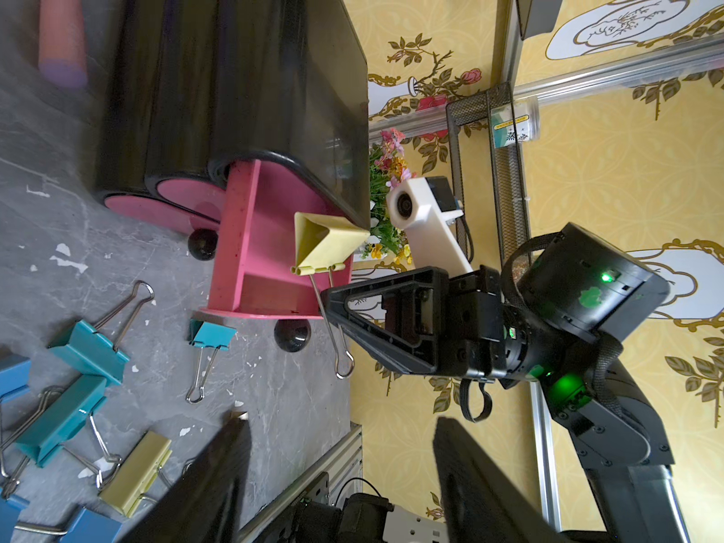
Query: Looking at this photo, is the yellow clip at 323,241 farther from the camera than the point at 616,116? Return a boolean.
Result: false
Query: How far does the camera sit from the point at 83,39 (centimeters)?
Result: 19.7 centimeters
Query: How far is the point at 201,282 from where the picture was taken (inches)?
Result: 12.8 inches
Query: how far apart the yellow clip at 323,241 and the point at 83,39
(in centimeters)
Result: 22.7 centimeters
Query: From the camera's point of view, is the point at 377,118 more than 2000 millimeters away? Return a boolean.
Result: false
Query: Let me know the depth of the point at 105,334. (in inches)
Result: 9.0 inches
